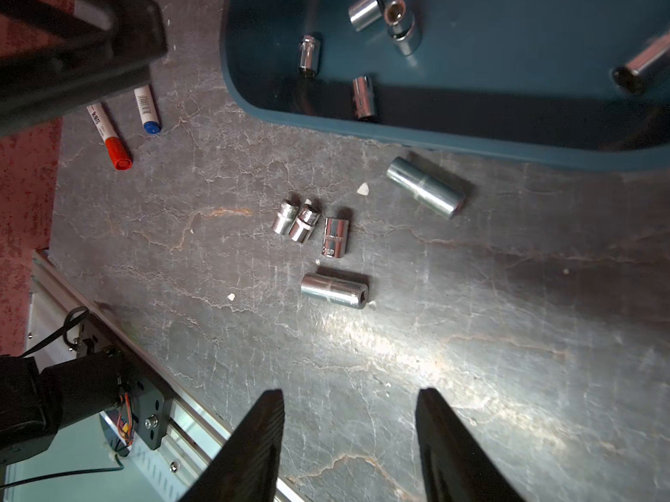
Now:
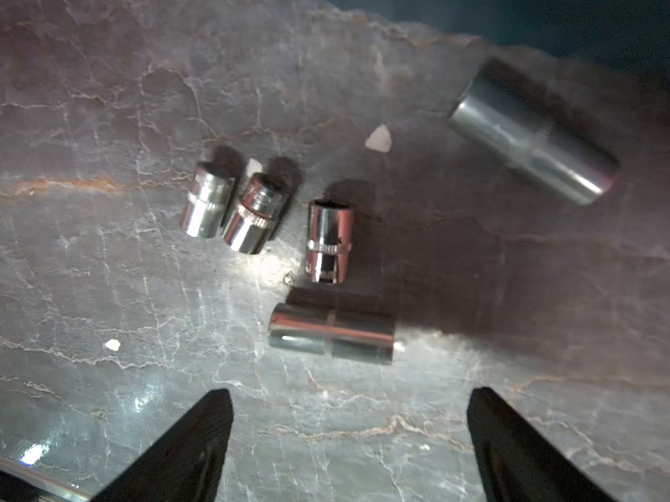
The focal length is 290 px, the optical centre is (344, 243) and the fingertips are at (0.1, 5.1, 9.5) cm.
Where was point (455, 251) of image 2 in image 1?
[400, 248]
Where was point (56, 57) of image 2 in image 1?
[239, 157]
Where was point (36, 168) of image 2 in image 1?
[220, 204]
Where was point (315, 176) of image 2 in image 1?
[334, 207]
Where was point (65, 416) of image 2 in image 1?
[199, 340]
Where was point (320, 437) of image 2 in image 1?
[326, 369]
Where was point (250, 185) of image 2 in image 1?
[303, 209]
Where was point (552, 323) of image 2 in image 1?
[459, 296]
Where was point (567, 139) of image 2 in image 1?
[434, 184]
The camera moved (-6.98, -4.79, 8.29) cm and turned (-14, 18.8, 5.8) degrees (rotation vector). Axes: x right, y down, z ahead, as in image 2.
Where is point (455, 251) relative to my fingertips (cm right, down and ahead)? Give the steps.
Match in image 1: (400, 248)
Lens distortion: small
Without the rotation = (400, 248) rotated by (14, -18.8, -5.8) degrees = (300, 175)
Parallax in x = 300 - 455 = -155 px
Pixels from centre = 300 - 344 = -44 px
Depth = (focal length * move right - pixels from centre * move ahead) / parallax = (290 * (-6.98) - (-44) * 8.29) / (-155) = (-2024.2 - (-364.76)) / (-155) = -1659.44 / (-155) = 10.7 cm
Right of the camera = (x - centre x) * depth / focal length = (455 - 344) * 10.7 / 290 = 4.1 cm
Down from the camera = (y - centre y) * depth / focal length = (251 - 243) * 10.7 / 290 = 0.3 cm
Offset = (right, down, depth) - fingertips = (4.1, 0.3, 10.7) - (0.1, 5.1, 9.5) = (4.0, -4.8, 1.2) cm
If I closed now, would that point be between the fingertips? no
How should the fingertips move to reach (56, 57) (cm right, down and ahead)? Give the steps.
Match in image 1: (239, 157)
Lens distortion: small, but non-square pixels can throw off triangulation
Depth: about 11.1 cm
Right of the camera: about -11.1 cm
Down from the camera: about -6.6 cm
Offset = (right, down, depth) - fingertips = (-11.1, -6.6, 11.1) - (0.1, 5.1, 9.5) = (-11.2, -11.7, 1.6) cm
If I closed now, would that point be between the fingertips? no
